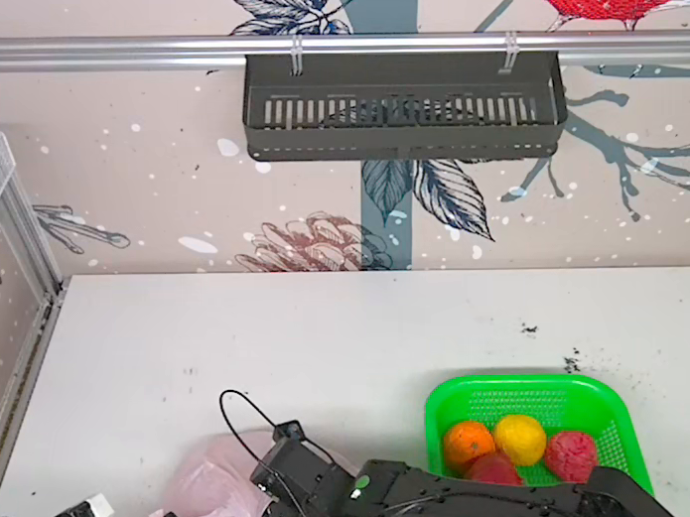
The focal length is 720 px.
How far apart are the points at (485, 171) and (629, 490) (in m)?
0.723
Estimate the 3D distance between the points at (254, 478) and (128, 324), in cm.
59.1
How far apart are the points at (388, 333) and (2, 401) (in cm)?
62.9
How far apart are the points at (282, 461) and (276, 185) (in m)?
0.587
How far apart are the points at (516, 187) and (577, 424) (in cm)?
41.8
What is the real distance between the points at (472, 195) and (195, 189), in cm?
44.9
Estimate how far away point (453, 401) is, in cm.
98.5
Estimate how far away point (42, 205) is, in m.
1.181
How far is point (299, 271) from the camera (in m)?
1.290
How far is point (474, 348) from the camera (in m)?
1.159
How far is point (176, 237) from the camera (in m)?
1.243
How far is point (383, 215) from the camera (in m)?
1.214
